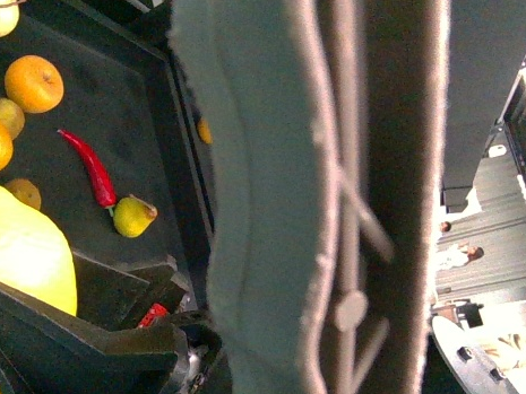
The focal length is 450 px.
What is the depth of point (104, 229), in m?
0.77
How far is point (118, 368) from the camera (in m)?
0.11
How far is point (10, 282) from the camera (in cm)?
14.0
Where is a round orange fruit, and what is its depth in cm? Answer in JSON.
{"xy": [34, 81], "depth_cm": 63.4}
